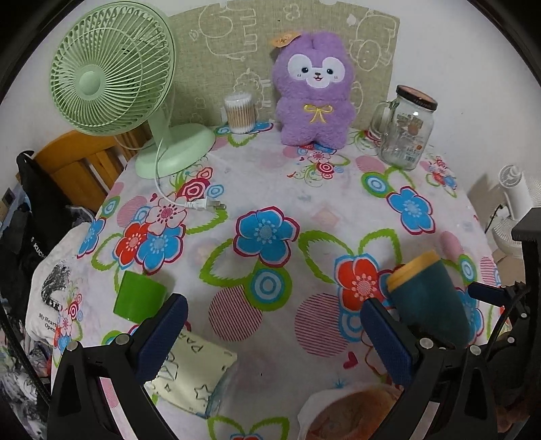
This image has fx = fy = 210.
Q1. Where along the depth axis is pixel 288,329, counting from the camera?
a. 14.0 inches b. 7.1 inches c. 27.7 inches
A1. b

Q2. Estimate the camera's range to pixel 421,122.
a. 5.6 inches b. 8.7 inches c. 13.6 inches
A2. b

Q3. Let me know the depth of pixel 403,181.
a. 11.3 inches b. 21.2 inches
A3. a

Q4. Q: distance between pixel 167,344 and pixel 331,132?
a. 8.2 inches b. 13.7 inches
A4. b

Q5. Depth difference? pixel 331,132 vs. pixel 167,344.
a. 8.8 inches b. 5.1 inches c. 15.2 inches
A5. a

Q6. What's the distance from my viewpoint to pixel 211,403?
a. 8.8 inches b. 4.1 inches c. 6.0 inches
A6. b

